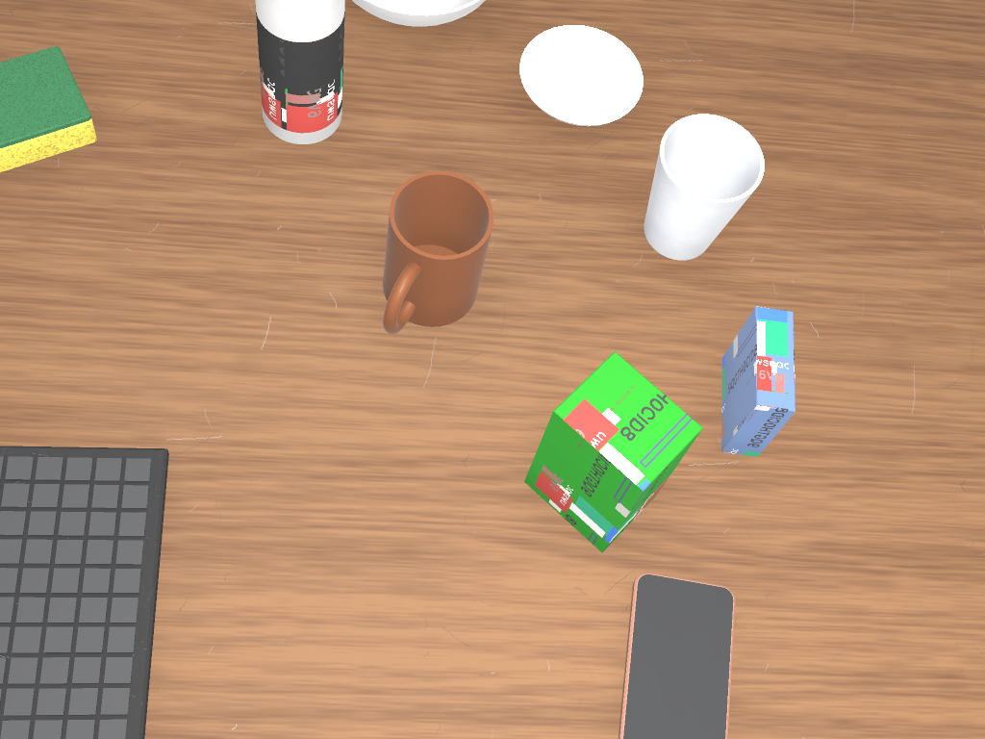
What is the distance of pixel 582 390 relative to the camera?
2.572ft

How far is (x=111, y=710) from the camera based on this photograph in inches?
30.26

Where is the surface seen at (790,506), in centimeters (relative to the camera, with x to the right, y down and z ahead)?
(21.4, 9.9, 90.4)

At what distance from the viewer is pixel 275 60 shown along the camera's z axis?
90.4 cm

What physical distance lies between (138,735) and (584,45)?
642mm

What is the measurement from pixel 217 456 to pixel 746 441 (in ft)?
1.219

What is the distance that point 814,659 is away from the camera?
856 mm

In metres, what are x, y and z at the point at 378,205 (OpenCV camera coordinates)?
(-0.088, -0.127, 0.972)

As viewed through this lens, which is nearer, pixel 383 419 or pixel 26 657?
pixel 26 657

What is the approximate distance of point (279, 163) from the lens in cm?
97.7

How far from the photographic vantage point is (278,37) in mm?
880

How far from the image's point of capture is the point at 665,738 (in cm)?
81.2

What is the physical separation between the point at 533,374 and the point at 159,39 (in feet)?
1.355

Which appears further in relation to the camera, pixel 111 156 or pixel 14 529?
pixel 111 156

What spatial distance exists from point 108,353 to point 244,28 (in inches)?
12.24

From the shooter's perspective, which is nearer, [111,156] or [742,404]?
[742,404]

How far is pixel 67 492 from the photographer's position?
825 mm
